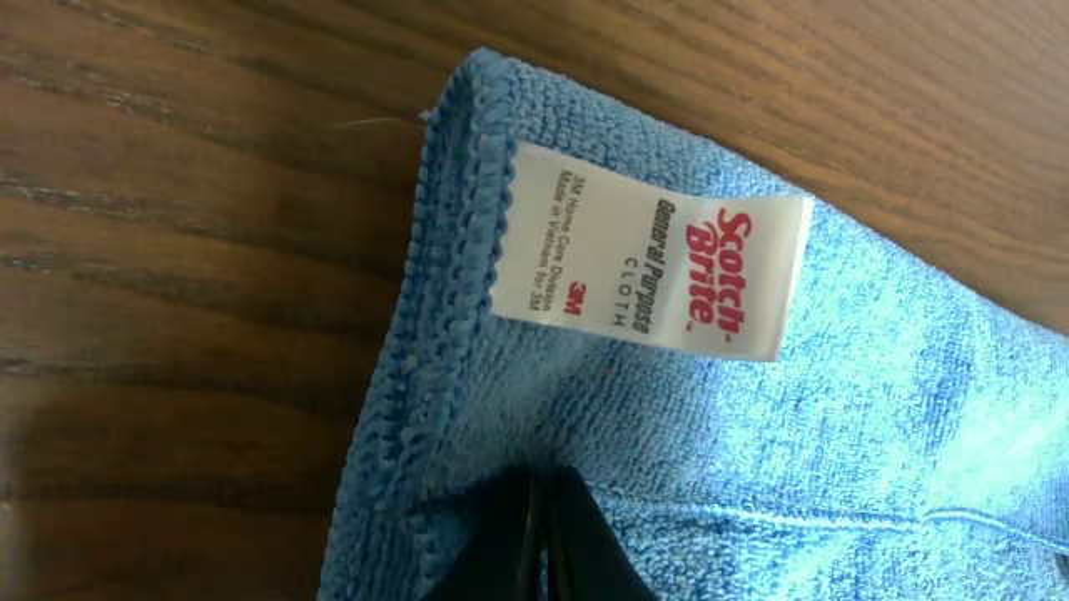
- the white tag broader than 2 inches
[A] No
[B] Yes
- A
- For my depth test, please say which of the cloth and the white tag is the farther object.
[A] the white tag
[B] the cloth
- B
